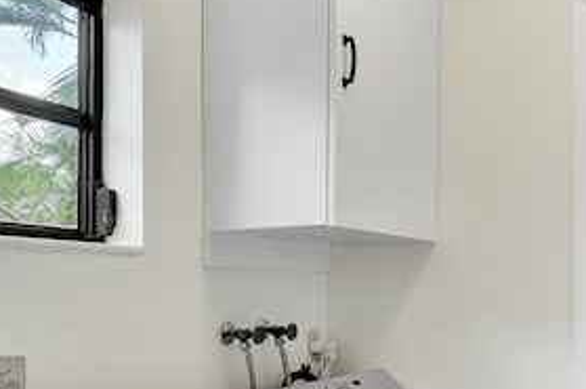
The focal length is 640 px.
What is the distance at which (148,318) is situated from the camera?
4.98 ft

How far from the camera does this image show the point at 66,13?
5.33 feet

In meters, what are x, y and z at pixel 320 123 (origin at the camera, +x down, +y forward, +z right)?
(-0.16, 1.48, 0.07)

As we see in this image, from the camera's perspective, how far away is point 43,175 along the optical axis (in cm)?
152

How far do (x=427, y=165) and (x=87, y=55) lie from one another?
962 millimetres

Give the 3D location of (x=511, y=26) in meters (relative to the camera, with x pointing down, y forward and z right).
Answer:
(-0.48, 1.91, 0.64)

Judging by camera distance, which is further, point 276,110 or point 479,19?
point 479,19

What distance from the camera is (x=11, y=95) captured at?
1.44 m

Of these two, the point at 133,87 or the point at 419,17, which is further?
the point at 419,17

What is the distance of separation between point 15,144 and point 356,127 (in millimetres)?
762

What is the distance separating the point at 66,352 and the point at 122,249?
0.84ft

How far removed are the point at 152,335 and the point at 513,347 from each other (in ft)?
3.29

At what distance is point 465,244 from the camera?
1.90 meters

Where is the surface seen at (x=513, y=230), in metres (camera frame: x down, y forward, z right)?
(0.11, 1.82, 0.64)

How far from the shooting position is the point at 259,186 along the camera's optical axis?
1579 mm

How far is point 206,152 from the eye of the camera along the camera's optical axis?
170cm

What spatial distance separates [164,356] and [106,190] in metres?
0.42

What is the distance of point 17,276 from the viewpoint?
1270mm

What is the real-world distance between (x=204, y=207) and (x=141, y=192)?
7.8 inches

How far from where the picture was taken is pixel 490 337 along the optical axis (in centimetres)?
182

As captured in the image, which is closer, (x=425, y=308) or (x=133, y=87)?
(x=133, y=87)
